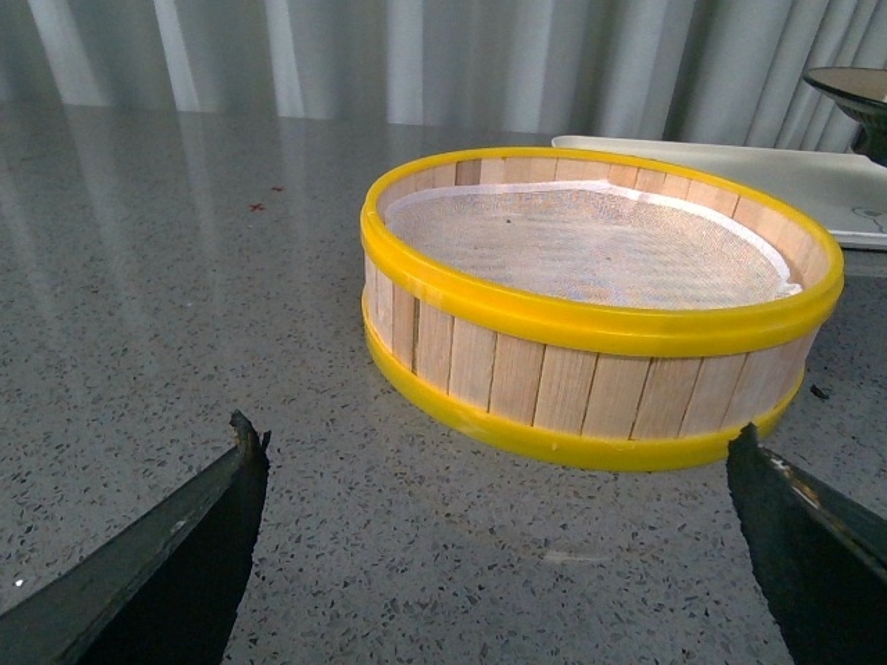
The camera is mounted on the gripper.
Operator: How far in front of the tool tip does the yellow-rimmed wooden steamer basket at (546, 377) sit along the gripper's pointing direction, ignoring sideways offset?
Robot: 0.083 metres
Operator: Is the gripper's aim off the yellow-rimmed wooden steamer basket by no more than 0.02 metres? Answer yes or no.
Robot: no
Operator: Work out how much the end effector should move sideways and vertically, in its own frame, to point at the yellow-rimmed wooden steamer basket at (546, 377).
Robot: right: 0.027 metres; down: 0.038 metres
